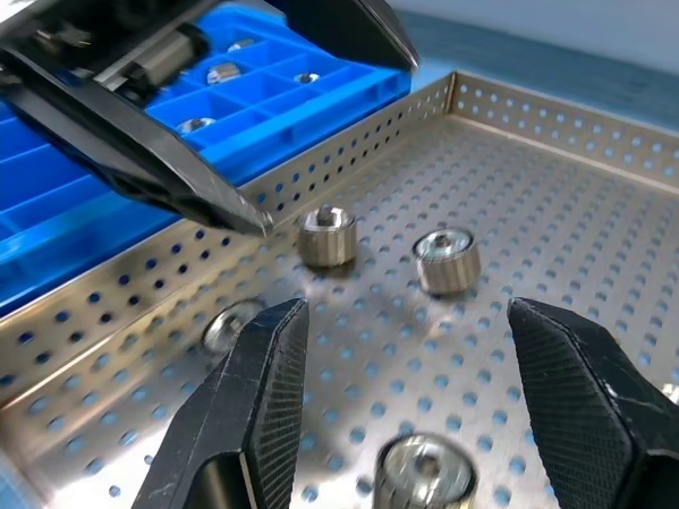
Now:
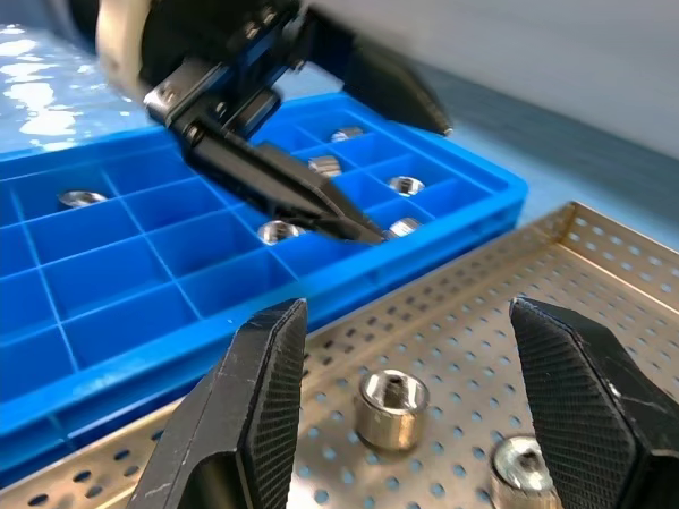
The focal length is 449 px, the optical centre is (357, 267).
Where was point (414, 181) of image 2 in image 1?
[313, 76]
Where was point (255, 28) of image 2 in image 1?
out of view
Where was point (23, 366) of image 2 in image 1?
out of view
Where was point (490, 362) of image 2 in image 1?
[404, 202]
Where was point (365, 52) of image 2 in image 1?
out of view
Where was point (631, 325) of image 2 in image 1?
[515, 162]
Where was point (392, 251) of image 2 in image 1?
[302, 113]
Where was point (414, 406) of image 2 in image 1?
[343, 226]
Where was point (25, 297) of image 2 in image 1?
out of view
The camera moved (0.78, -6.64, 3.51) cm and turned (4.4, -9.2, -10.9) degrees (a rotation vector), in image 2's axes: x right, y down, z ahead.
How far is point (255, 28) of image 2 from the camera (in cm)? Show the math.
Match in image 1: out of view, so can't triangulate
Depth ~ 15.3 cm
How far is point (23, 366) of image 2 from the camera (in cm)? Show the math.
Match in image 1: out of view, so can't triangulate
Depth ~ 20.8 cm
